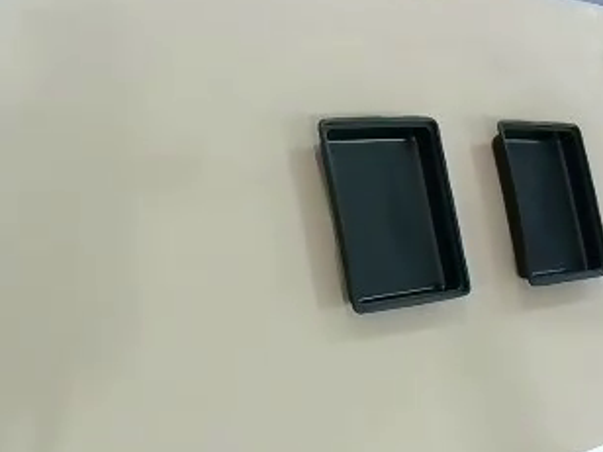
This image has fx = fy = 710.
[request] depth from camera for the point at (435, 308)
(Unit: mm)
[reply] 714 millimeters
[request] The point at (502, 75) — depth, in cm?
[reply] 83.1 centimeters
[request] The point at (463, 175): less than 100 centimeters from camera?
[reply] yes
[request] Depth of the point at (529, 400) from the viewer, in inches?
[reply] 29.3 inches
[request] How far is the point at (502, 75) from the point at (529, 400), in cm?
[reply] 38.8 centimeters
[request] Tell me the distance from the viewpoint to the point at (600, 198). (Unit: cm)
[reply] 86.4 centimeters
